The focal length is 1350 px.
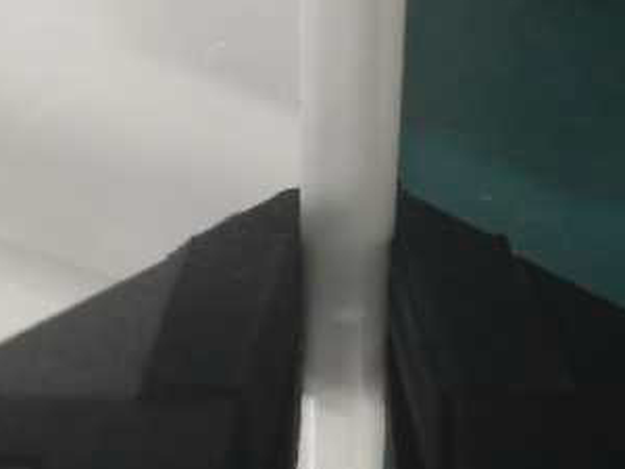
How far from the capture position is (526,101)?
175mm

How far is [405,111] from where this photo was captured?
0.18 metres

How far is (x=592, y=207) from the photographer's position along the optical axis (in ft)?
0.59

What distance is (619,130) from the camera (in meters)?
0.17

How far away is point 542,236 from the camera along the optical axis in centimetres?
18.5

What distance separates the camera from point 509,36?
171 mm

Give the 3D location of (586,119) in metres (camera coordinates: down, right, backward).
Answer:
(-0.015, 0.035, -0.173)

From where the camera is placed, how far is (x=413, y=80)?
18.2 cm

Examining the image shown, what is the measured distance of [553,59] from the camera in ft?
0.56

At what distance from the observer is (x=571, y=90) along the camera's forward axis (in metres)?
0.17
